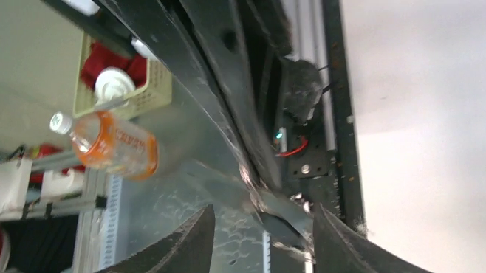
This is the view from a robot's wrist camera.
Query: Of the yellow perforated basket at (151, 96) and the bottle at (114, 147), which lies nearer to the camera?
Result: The bottle.
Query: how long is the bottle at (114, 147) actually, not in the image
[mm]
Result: 193mm.
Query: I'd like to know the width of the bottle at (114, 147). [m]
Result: 0.097m.
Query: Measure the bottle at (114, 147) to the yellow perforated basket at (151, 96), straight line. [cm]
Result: 15.7cm.
